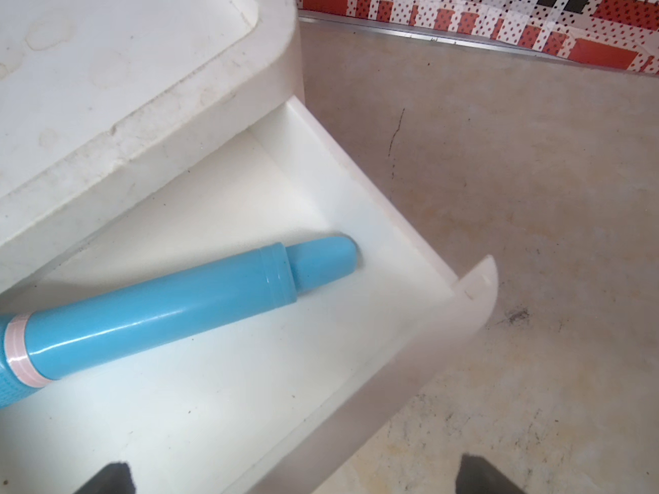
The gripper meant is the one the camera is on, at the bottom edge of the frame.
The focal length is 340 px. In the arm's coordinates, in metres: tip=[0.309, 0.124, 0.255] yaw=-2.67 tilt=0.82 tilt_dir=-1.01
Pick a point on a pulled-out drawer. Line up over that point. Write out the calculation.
Pulled-out drawer: pixel (327, 445)
Spot straight below the gripper: (301, 477)
Gap right in the image: about 0.010 m
Gap up in the image: about 0.009 m
Image right, in the arm's axes = (cos(yaw), sin(yaw)) = (cos(-2.67), sin(-2.67)) = (-0.891, -0.454)
Image up, in the arm's axes = (-sin(yaw), cos(yaw)) = (0.454, -0.891)
Move = gap right * image right + gap up * image up = 0.010 * (-0.891, -0.454) + 0.009 * (0.454, -0.891) = (-0.005, -0.013) m
New position = tip + move = (0.309, 0.124) + (-0.005, -0.013) = (0.304, 0.111) m
Length of the move = sqrt((-0.005)^2 + (-0.013)^2) = 0.014 m
Lined up to begin with (within 0.02 m)? 0.014 < 0.02, so yes
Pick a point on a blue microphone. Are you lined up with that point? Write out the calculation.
Blue microphone: pixel (117, 318)
Spot straight below the gripper: (301, 477)
Gap right in the image: about -0.092 m
Gap up in the image: about 0.062 m
Image right, in the arm's axes = (cos(yaw), sin(yaw)) = (cos(-2.67), sin(-2.67)) = (-0.891, -0.454)
Image up, in the arm's axes = (-sin(yaw), cos(yaw)) = (0.454, -0.891)
Move = gap right * image right + gap up * image up = -0.092 * (-0.891, -0.454) + 0.062 * (0.454, -0.891) = (0.110, -0.013) m
New position = tip + move = (0.309, 0.124) + (0.110, -0.013) = (0.419, 0.111) m
Length of the move = sqrt(0.110^2 + (-0.013)^2) = 0.111 m
Lined up (within 0.02 m)? 0.111 >= 0.02, so no
